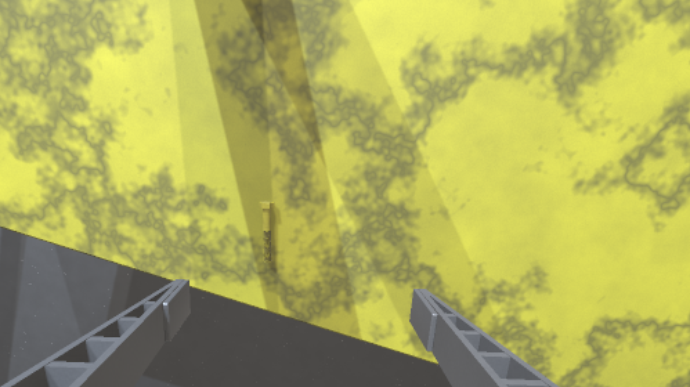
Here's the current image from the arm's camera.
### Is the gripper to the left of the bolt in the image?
no

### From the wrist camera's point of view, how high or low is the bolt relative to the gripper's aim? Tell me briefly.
About 11mm up.

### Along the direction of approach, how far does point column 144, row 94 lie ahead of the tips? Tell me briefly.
Around 102mm to go.

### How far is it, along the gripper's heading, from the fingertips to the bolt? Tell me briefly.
Roughly 93mm.

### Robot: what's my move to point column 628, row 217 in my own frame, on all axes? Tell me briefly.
Move 225mm right, 19mm up and 95mm forward.

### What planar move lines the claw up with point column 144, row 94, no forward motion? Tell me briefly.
105mm left and 100mm up, roughly.

